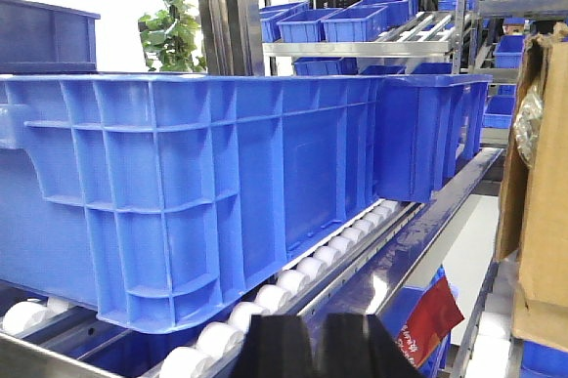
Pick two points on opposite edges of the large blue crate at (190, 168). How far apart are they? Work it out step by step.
Actual size ≈ 16.1 cm
Opposite edges: (190, 74), (190, 326)
Size in the image = 326 - 74 = 252 px
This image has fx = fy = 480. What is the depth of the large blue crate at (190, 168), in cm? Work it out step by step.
Depth = focal length · actual size / size in the image = 480 · 16.1 / 252 = 30.7 cm
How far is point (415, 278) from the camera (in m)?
0.408
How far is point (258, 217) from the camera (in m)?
0.385
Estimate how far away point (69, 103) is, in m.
0.280
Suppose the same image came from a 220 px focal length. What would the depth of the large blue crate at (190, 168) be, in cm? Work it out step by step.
Depth = focal length · actual size / size in the image = 220 · 16.1 / 252 = 14.1 cm
